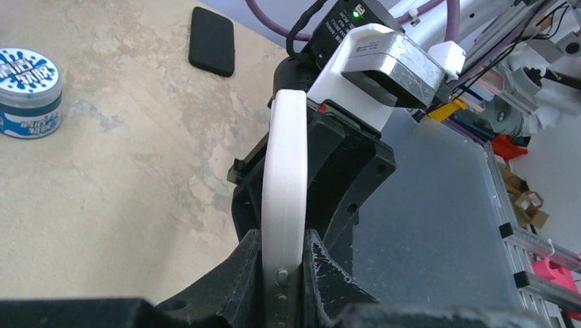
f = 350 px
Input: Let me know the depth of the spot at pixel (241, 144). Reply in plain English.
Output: It's 524 mm away.
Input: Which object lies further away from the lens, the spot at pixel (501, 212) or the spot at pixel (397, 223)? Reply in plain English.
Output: That would be the spot at pixel (501, 212).
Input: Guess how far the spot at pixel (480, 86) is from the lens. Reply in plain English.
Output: Roughly 788 mm.
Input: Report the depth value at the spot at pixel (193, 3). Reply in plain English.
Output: About 658 mm from the camera.
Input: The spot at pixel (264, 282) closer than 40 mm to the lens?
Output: nope
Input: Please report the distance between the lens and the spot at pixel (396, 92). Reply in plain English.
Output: Roughly 192 mm from the viewpoint.
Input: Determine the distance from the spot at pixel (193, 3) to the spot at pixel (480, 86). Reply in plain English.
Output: Roughly 640 mm.
